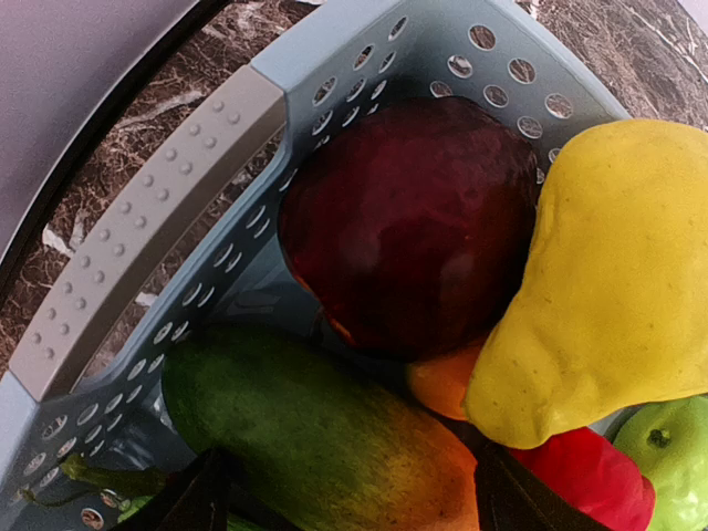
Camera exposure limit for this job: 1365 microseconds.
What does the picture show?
A close view into a perforated plastic basket of colourful fruit- and vegetable-like items, standing on a brown marbled surface, with dark gripper tips at the bottom edge.
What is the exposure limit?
1365 microseconds
How far off is the dark apple near (409, 221) from whoever took this picture? I need it in cm. Roughly is fine. Spell it out.
eight centimetres
The point near (608, 288) or the surface at (187, 413), which one's closer?
the point near (608, 288)
Tell which is farther away: the surface at (552, 378) or the surface at (474, 91).
the surface at (474, 91)
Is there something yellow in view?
Yes, on the right.
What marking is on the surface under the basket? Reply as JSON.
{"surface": "brown", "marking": "marble-like with pale veins"}
